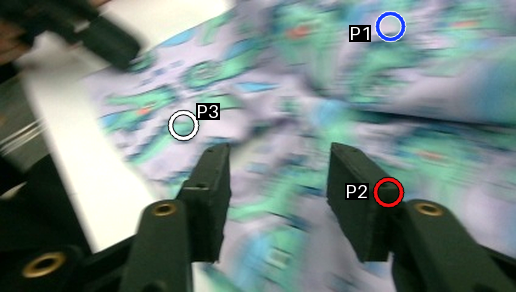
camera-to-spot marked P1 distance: 21.0 cm
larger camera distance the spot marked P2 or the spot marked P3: The spot marked P3
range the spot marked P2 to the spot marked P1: 19.1 cm
